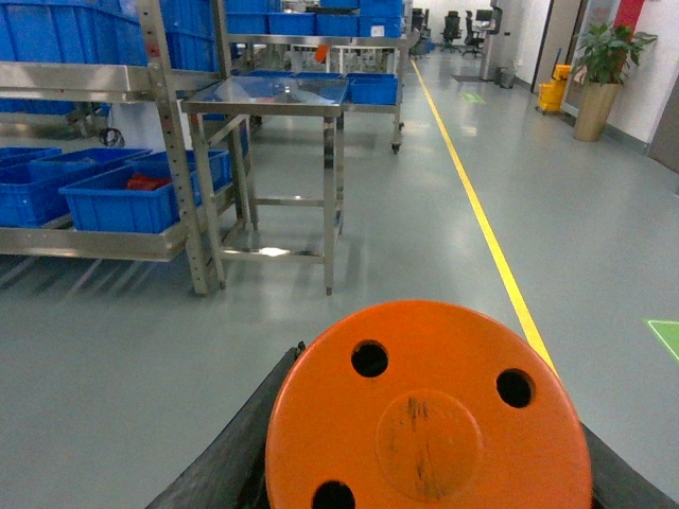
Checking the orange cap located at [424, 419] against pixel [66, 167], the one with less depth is the orange cap located at [424, 419].
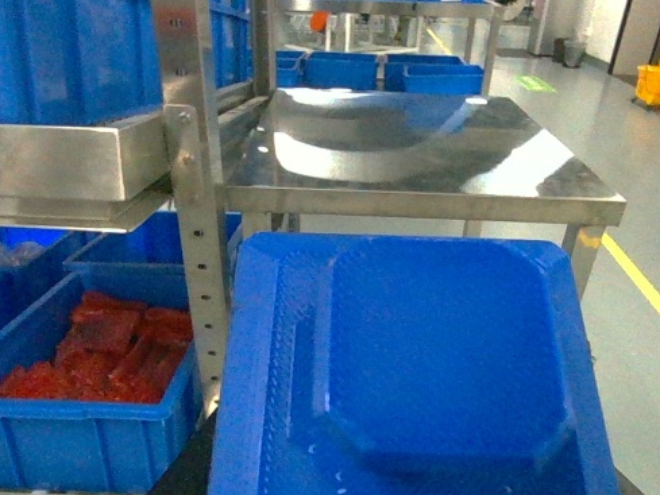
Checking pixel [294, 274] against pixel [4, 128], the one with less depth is pixel [294, 274].
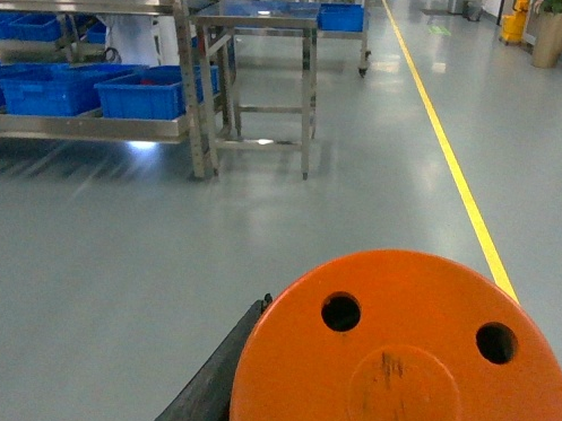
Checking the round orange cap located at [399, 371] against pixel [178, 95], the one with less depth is the round orange cap located at [399, 371].
